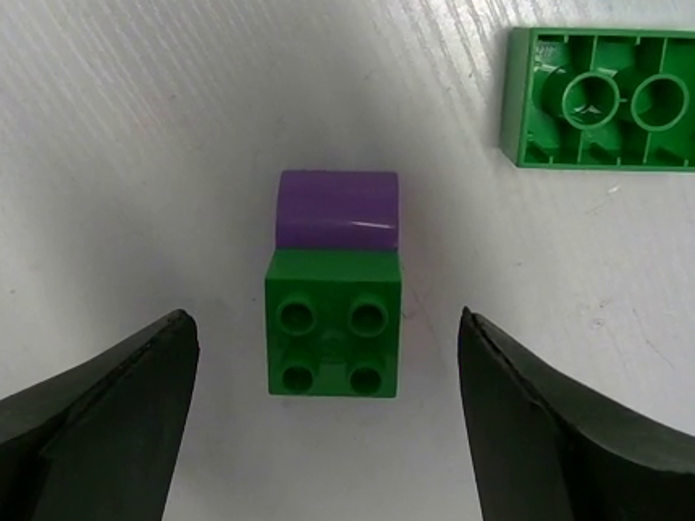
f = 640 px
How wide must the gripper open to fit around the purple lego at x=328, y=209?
3.1 cm.

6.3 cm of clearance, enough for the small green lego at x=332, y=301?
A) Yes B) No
A) Yes

